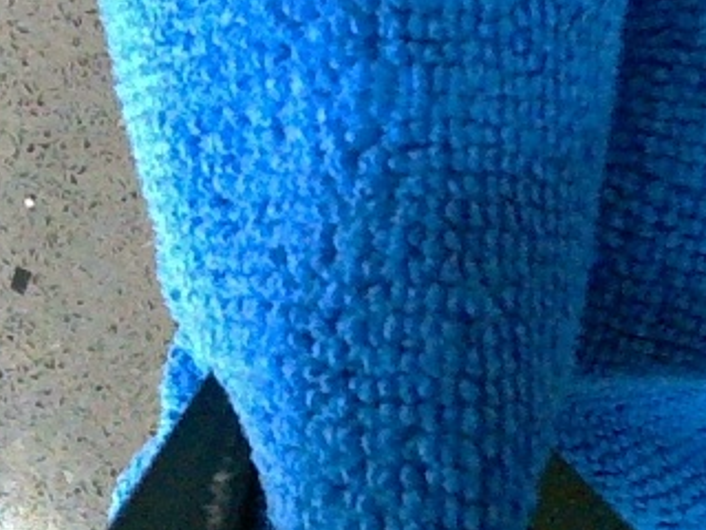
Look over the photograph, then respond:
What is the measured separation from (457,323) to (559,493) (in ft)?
0.062

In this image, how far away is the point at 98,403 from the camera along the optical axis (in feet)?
0.860

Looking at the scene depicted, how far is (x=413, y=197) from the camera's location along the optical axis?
0.063m

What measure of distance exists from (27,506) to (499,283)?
241 mm

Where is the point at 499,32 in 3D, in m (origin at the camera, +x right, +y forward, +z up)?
(0.011, 0.065, 0.017)

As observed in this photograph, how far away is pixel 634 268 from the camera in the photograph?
90 millimetres

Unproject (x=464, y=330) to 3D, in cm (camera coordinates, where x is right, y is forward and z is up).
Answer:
(0.8, 6.5, -0.5)

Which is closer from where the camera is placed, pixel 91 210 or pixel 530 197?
pixel 530 197

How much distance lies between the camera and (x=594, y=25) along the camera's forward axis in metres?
0.071

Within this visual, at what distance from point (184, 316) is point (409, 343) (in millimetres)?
19

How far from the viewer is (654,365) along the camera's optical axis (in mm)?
94

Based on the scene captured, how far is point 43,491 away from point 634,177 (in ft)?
0.753

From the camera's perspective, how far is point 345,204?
6.3 centimetres

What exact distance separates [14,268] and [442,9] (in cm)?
22.8

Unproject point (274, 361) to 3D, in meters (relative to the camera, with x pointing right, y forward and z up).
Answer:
(-0.006, 0.065, -0.007)

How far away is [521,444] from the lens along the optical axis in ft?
0.223

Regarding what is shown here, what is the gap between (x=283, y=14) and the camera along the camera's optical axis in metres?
0.063

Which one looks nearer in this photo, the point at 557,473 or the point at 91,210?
the point at 557,473

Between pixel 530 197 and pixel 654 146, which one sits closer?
pixel 530 197

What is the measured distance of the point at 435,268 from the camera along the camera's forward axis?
2.50 inches

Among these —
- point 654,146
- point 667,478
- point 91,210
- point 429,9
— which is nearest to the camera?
point 429,9

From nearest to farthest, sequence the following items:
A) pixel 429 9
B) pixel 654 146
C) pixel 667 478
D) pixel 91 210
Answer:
pixel 429 9 < pixel 654 146 < pixel 667 478 < pixel 91 210

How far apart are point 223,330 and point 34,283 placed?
21.3 centimetres
